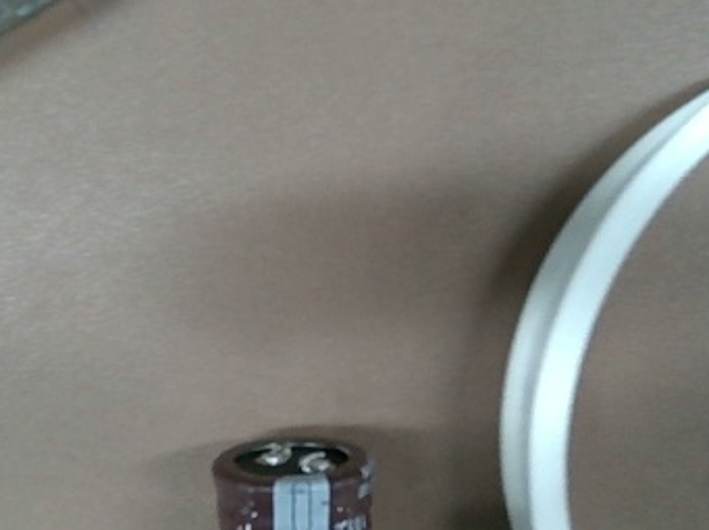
What's the camera's distance to the spot at column 92, row 420?
Options: 88 mm | 45 mm | 170 mm
-> 170 mm
Is distance camera to the spot at column 279, row 335 smaller than 100 mm?
Options: No | Yes
-> No
Tell me how far into the scene the spot at column 599, row 518 sits, measured from the camera.
Options: 175 mm | 82 mm
-> 175 mm
What is the true 3D distance from the spot at column 325, row 42 to the spot at column 92, row 420?
Options: 446 mm | 265 mm | 157 mm | 93 mm
-> 93 mm
If you measured straight from the spot at column 113, row 483 to the spot at column 238, row 86 with a ruler, what would you get?
Options: 51 mm | 88 mm
-> 88 mm
dist the spot at column 204, row 36 to the spot at column 279, row 335?
Options: 31 mm | 127 mm | 63 mm
-> 63 mm
